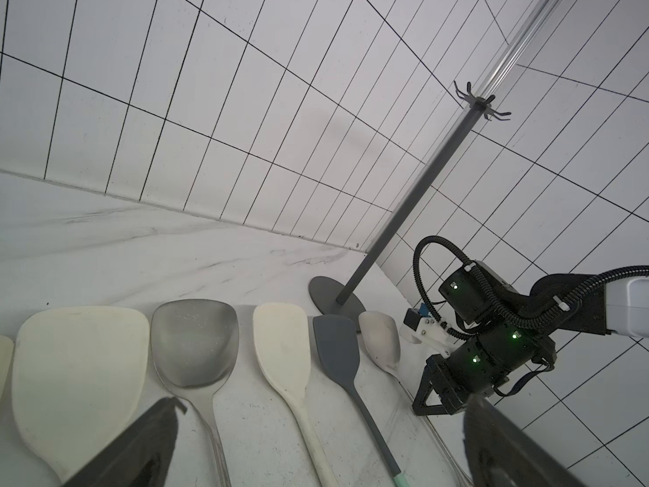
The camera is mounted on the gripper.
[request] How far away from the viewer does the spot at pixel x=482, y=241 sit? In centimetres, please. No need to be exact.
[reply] 76
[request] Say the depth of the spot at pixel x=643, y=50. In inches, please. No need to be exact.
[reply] 23
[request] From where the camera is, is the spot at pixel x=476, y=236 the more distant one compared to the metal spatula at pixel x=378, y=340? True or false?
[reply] true
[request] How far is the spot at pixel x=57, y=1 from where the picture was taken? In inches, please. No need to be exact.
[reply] 13
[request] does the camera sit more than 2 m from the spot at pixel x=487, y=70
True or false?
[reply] false
